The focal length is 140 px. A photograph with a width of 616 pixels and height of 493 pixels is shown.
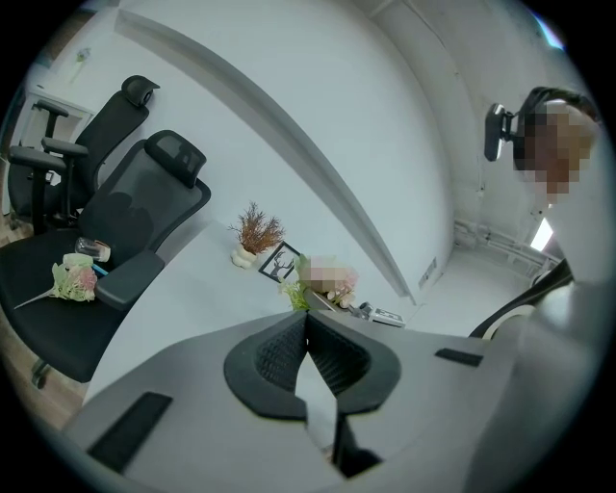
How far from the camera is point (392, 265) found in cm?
158.0

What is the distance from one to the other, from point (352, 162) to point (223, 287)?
994mm

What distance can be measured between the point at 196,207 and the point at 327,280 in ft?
2.239

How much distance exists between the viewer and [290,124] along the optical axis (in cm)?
70.2

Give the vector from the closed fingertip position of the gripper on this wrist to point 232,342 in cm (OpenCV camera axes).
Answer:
(-4.6, -0.2, -4.9)

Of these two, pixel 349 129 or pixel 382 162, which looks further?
pixel 382 162

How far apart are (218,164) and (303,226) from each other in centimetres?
69.5

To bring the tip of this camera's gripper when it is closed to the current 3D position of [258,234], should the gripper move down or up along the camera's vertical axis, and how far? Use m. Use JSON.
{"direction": "up", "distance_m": 0.087}

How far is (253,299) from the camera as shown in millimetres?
472

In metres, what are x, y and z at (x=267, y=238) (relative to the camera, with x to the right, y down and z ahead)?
(-0.165, -0.018, 0.600)

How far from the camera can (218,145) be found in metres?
0.671

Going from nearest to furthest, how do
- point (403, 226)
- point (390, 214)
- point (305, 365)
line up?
point (305, 365)
point (390, 214)
point (403, 226)

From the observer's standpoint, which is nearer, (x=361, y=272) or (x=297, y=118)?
(x=297, y=118)

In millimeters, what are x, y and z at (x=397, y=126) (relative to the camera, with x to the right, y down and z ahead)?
(774, -980, 904)

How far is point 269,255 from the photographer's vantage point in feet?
2.908

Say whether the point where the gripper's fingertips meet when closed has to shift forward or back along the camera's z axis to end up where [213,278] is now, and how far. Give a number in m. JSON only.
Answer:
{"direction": "forward", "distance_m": 0.289}

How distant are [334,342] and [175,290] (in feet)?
1.198

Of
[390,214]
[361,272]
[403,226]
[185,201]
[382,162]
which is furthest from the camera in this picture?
[361,272]

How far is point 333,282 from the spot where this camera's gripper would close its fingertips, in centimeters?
15.5

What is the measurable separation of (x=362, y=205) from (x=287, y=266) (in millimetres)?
697

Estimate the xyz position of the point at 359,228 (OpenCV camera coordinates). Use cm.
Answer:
(49.0, -12.8, 128.2)

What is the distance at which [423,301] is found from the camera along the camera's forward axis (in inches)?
91.52

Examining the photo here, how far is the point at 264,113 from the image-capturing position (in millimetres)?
687

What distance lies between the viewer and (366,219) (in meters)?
1.132

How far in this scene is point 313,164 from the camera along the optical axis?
91.8 cm

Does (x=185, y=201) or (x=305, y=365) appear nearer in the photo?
(x=305, y=365)

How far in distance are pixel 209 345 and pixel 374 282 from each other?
6.300 feet
